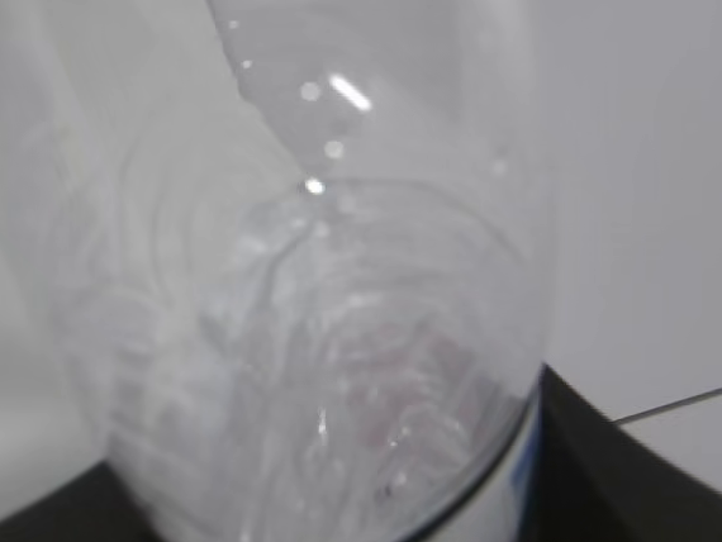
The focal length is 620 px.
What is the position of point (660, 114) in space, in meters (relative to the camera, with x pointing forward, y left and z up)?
(0.324, -0.159, 0.083)

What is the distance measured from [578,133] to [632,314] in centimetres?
10.4

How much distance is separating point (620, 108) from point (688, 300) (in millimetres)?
109

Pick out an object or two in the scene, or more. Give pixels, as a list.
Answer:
- bottle [354, 341]

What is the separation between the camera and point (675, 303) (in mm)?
327

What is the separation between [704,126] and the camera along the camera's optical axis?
12.43 inches

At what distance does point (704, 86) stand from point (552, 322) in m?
0.15

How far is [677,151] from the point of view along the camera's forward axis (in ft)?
1.06

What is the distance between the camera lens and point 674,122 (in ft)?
1.05

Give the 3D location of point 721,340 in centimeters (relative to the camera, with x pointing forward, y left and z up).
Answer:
(31.9, -18.5, -3.5)

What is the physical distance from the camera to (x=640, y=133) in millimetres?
329

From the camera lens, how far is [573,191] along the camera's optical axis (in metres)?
0.34

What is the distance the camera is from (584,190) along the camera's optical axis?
0.34 m

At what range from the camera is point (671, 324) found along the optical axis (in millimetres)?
328

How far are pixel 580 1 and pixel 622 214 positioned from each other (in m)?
0.12
